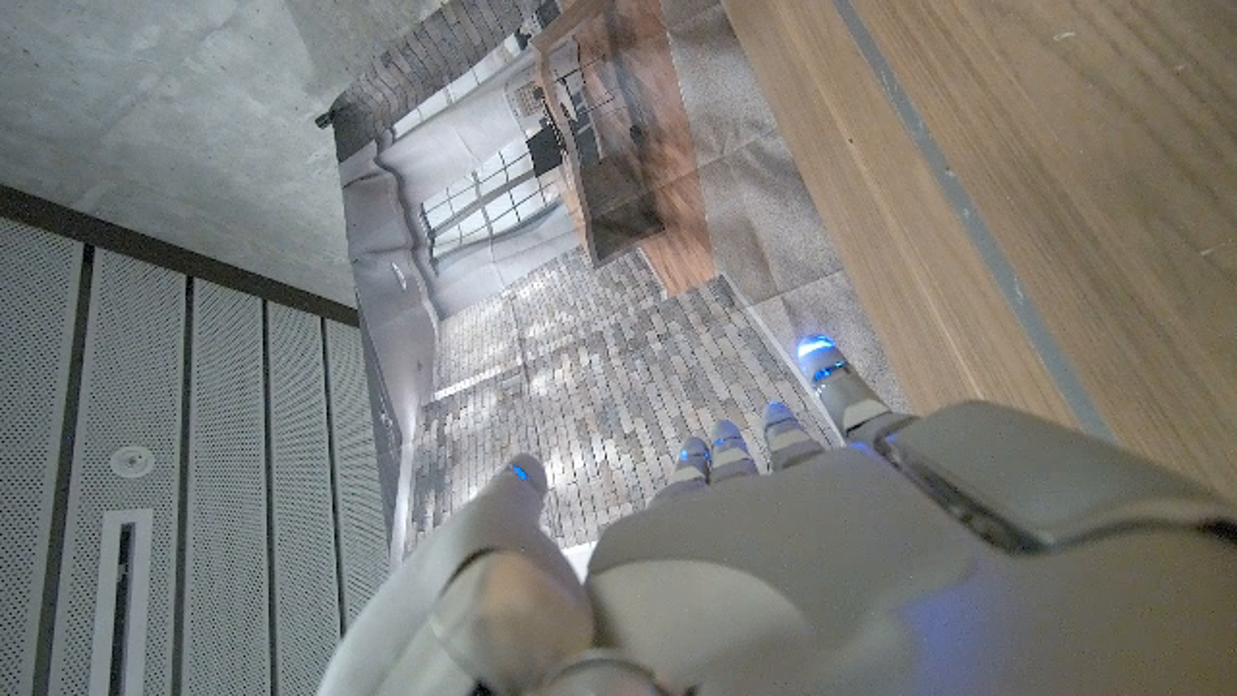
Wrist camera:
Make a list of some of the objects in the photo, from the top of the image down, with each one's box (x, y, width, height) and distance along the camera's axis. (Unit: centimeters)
white perforated panel: [182, 280, 89, 416]; 109.5 cm
white perforated panel: [267, 304, 73, 392]; 123.2 cm
white perforated panel: [327, 321, 61, 303]; 142.0 cm

